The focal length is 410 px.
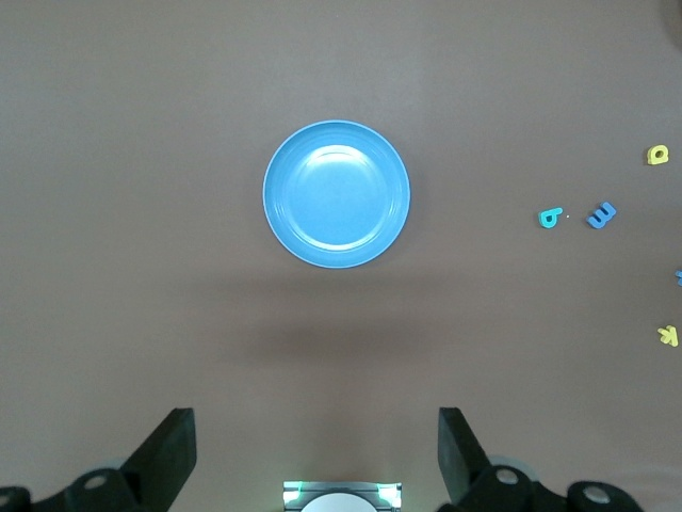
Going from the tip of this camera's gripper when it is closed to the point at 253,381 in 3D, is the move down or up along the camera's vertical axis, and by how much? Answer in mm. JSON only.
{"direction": "down", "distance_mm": 124}

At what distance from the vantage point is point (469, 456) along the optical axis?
0.116 meters

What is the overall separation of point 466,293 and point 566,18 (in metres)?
0.391

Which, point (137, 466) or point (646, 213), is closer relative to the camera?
point (137, 466)

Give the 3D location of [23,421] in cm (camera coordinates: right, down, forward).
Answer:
(-50.2, 25.3, 64.3)

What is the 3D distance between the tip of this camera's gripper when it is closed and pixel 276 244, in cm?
44.5

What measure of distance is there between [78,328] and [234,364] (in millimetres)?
239

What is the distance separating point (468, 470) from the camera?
114 mm

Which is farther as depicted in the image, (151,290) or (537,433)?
(537,433)

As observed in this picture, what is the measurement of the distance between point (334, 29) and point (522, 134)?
0.957 feet

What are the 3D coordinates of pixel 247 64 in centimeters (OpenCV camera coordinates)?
(-12.8, -25.9, 54.3)

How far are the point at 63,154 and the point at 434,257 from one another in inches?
21.14

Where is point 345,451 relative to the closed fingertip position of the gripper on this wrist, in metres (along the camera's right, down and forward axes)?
(0.013, 0.245, 0.498)

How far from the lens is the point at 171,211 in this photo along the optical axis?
0.580 metres

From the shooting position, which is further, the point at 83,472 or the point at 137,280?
the point at 83,472

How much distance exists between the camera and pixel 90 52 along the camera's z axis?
537mm

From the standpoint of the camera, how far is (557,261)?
0.605m

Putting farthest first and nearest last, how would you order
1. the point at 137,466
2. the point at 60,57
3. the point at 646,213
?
the point at 646,213
the point at 60,57
the point at 137,466

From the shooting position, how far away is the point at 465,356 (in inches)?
24.90

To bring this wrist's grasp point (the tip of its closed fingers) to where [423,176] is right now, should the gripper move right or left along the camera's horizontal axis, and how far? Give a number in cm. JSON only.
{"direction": "right", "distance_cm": 12.1}

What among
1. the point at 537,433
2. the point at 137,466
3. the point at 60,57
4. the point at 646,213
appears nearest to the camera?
the point at 137,466

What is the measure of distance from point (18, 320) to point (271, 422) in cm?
40.7

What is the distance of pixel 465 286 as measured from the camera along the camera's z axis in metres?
0.610

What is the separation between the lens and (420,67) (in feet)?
1.797

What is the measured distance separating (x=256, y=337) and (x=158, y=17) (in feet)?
1.486

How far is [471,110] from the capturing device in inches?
22.04

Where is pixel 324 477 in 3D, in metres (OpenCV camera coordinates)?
(-0.032, 0.354, 0.672)
